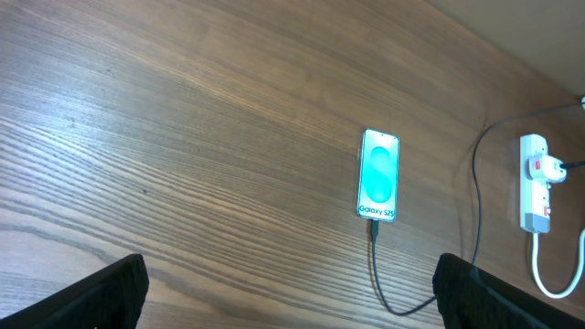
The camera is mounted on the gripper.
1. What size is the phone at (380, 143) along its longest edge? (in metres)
My estimate is 0.144 m.
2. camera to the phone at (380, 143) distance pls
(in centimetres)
49.4 cm.
